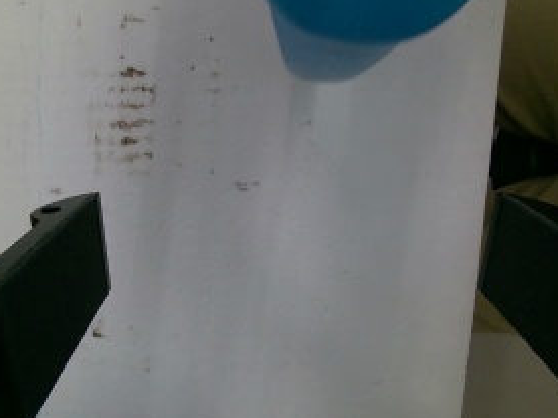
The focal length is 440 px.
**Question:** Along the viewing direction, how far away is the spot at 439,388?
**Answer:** around 12.2 in

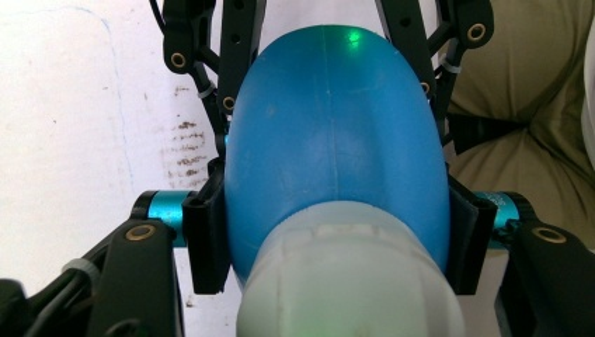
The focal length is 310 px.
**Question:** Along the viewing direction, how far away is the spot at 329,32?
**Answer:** around 2.8 in

